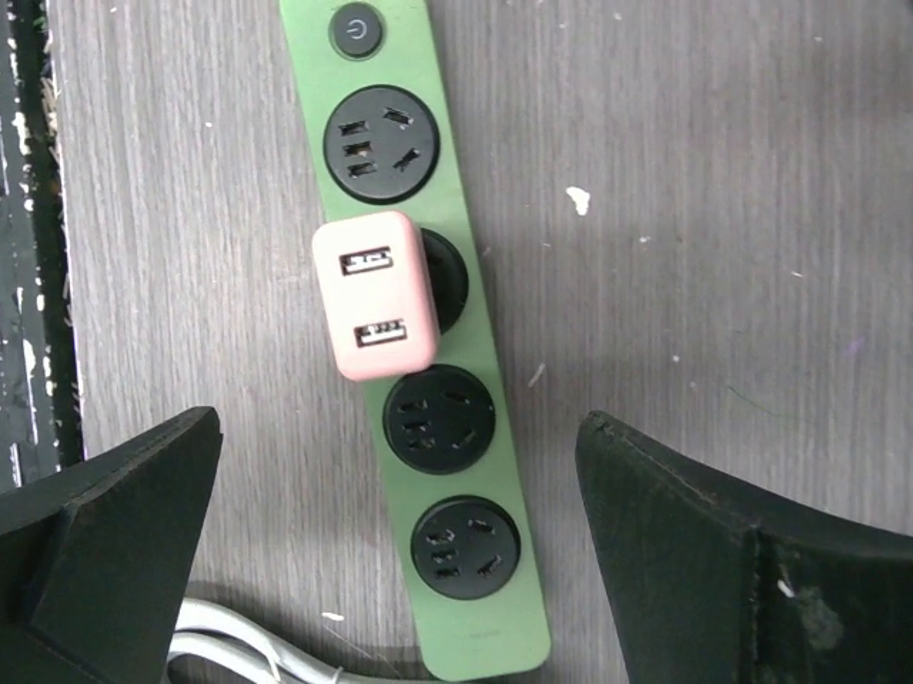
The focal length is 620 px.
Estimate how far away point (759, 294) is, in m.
0.220
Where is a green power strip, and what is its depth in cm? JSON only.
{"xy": [492, 634], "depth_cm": 20.9}
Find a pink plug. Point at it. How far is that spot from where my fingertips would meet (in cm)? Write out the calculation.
Where the fingertips would meet: at (392, 424), depth ≈ 14.9 cm
Pink plug: at (375, 295), depth ≈ 15.1 cm
Ahead = object depth − fingertip depth = 15.1 − 14.9 = 0.2 cm
Right of the fingertips ≈ -0.4 cm
Down from the fingertips ≈ -3.1 cm
Straight-line distance = √(ahead² + right² + down²) = √(0.2² + (-0.4)² + (-3.1)²) = 3.1 cm
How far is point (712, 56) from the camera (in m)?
0.211
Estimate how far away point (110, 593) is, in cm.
9.6
